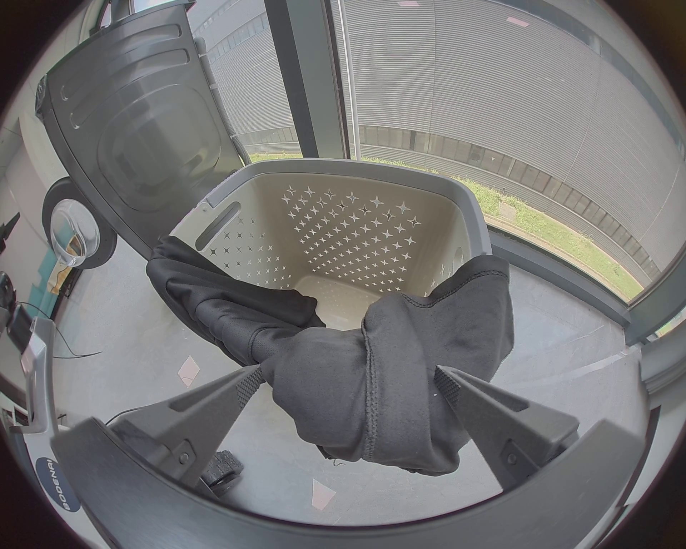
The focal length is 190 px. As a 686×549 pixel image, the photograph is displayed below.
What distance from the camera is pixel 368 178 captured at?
215mm

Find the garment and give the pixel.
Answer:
[370,387]

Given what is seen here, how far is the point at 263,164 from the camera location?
0.267 m

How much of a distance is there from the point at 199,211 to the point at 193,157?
24.5 cm

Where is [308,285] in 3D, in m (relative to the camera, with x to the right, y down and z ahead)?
(-0.097, 0.029, 0.499)

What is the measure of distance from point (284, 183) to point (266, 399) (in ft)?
1.591

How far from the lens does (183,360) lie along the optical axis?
46.1 cm

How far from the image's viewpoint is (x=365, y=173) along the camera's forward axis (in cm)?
21.1

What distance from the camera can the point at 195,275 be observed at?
0.656 ft

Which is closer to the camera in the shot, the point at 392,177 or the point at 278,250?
the point at 392,177

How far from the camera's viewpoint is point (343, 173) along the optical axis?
22.5 centimetres

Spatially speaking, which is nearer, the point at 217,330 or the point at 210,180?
the point at 217,330

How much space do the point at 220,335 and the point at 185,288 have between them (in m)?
0.077

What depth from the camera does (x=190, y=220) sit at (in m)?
0.228

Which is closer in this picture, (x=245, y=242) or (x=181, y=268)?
(x=181, y=268)

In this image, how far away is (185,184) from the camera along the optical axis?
334 mm

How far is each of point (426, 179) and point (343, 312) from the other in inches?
13.78

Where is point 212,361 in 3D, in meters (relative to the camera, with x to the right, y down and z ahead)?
(-0.398, 0.262, 0.452)
